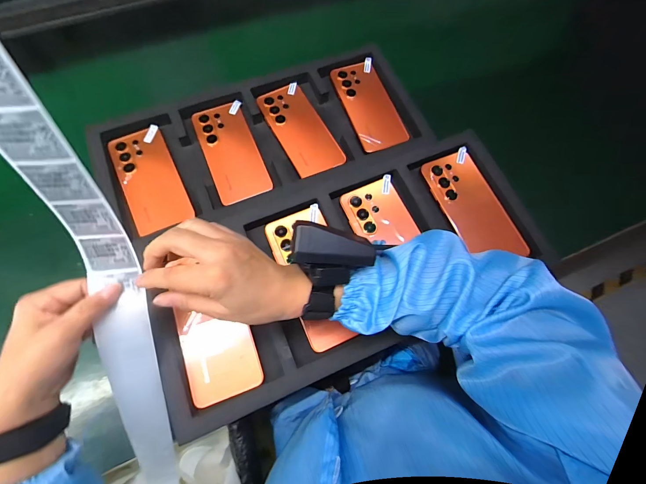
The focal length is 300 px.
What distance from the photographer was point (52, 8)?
611 millimetres

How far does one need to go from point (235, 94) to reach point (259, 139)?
9.0 cm

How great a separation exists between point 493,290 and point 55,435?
0.388 m

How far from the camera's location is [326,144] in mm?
464

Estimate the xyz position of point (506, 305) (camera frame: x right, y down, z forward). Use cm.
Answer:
(14.7, 5.0, 23.9)

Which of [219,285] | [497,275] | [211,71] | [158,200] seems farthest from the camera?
[211,71]

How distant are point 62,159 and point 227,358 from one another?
0.240m

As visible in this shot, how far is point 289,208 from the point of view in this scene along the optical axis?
0.395 meters

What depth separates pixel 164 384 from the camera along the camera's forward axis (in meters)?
0.325

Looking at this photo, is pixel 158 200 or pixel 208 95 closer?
pixel 158 200

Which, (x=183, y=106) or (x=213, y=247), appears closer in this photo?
(x=213, y=247)

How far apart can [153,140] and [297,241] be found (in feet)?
1.168

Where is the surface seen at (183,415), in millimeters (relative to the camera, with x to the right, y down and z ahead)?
(-149, 185, 321)

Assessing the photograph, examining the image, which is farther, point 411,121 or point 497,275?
point 411,121

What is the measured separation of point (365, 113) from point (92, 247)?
409 mm

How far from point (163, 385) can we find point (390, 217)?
0.331 meters

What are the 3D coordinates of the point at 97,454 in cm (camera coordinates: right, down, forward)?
(-28.6, 27.1, 38.2)

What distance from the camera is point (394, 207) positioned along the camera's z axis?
406 mm

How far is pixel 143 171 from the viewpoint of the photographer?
1.434ft

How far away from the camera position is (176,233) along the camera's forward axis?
24.0 centimetres

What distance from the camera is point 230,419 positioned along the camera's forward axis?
0.326 meters

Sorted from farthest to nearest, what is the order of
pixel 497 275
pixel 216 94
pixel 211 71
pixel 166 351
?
1. pixel 211 71
2. pixel 216 94
3. pixel 166 351
4. pixel 497 275

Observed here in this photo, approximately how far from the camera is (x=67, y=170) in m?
0.213
